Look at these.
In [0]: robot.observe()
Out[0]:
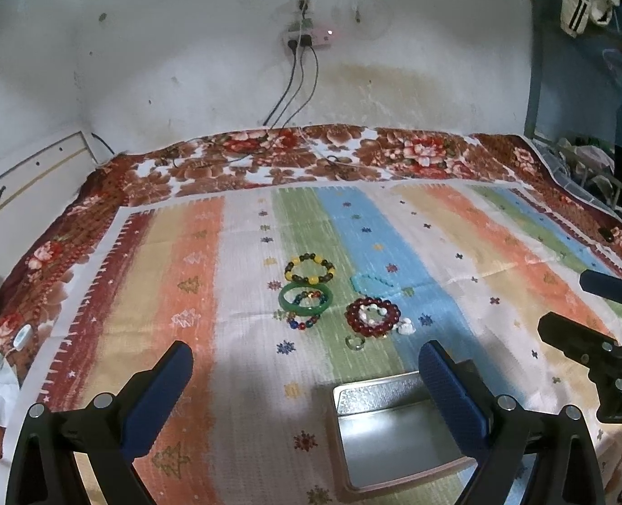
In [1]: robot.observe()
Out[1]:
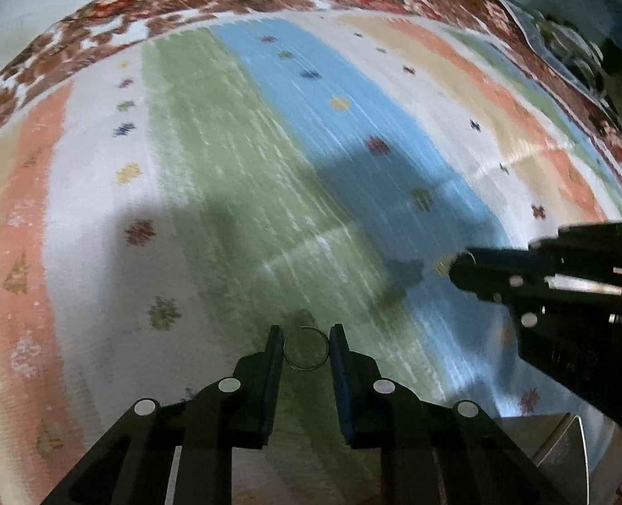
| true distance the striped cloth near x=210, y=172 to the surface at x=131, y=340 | 4.9 inches |
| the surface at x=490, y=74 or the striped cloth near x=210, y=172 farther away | The surface at x=490, y=74 |
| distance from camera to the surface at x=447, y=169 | 8.3 inches |
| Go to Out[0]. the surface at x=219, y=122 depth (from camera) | 37.8 inches |
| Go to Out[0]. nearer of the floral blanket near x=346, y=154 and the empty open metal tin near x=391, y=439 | The empty open metal tin |
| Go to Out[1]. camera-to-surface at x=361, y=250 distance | 6.7 inches |
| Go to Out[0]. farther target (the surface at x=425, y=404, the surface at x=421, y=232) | The surface at x=421, y=232 |
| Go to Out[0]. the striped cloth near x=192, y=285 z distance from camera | 15.8 inches |
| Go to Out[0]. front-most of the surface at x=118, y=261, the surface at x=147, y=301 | The surface at x=147, y=301 |
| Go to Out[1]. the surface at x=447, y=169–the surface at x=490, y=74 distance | 14.5 inches |
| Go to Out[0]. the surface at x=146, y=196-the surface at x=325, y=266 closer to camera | The surface at x=325, y=266 |
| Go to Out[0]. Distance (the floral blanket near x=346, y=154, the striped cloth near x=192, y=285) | 27.7 inches |
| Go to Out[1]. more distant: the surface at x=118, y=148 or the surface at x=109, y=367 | The surface at x=118, y=148 |
